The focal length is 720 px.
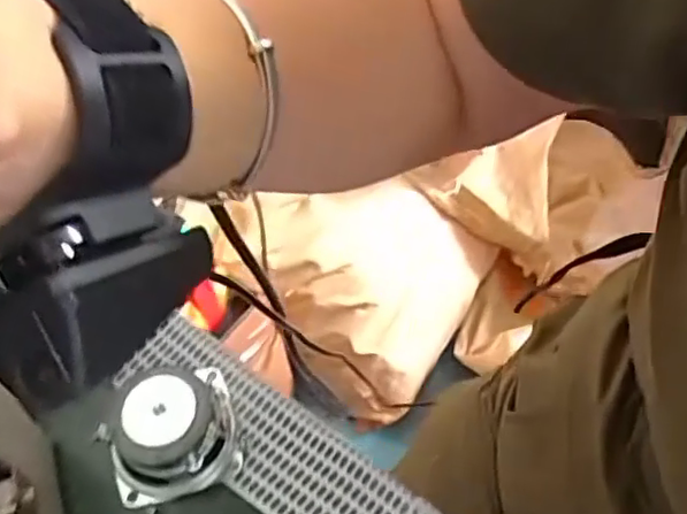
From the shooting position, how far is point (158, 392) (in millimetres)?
307

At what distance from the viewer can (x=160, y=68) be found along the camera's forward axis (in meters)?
0.169

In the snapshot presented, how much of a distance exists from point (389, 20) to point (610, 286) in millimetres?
254

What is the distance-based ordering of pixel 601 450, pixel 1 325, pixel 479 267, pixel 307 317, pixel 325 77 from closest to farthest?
pixel 1 325 < pixel 325 77 < pixel 601 450 < pixel 307 317 < pixel 479 267

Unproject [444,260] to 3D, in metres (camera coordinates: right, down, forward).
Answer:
(0.145, 0.005, 1.032)

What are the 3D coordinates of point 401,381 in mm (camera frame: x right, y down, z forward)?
(82, 177, 1017)

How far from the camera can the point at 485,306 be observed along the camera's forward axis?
1.110m

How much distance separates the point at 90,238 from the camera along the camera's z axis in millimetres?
170

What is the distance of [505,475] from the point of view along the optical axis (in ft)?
1.255

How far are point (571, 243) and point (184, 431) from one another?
88.5cm

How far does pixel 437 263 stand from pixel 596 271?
0.777 ft

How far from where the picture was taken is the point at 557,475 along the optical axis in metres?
0.355

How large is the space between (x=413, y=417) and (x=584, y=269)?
0.332m

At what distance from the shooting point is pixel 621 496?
1.088ft

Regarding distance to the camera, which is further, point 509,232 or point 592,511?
point 509,232

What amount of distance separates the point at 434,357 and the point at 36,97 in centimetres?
96.7

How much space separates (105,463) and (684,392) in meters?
0.234

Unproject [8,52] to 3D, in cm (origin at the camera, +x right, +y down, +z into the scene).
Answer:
(-6.5, -4.0, 14.1)

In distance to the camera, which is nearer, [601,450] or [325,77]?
[325,77]

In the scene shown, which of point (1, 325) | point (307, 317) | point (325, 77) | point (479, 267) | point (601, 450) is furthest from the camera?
point (479, 267)

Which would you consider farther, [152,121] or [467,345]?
[467,345]

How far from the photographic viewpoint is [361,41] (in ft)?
0.838

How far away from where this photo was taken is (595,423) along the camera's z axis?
0.358 metres
